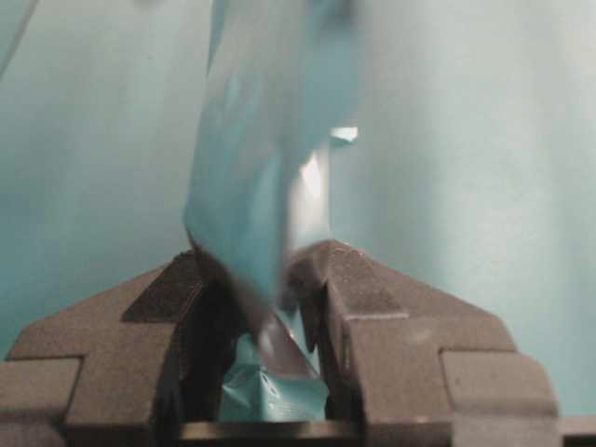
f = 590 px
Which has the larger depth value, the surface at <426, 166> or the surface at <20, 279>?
surface at <426, 166>
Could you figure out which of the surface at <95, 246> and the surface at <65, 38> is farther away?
surface at <65, 38>
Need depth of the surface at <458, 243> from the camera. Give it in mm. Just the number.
178
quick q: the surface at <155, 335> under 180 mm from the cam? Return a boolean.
true
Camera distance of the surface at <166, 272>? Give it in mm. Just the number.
115
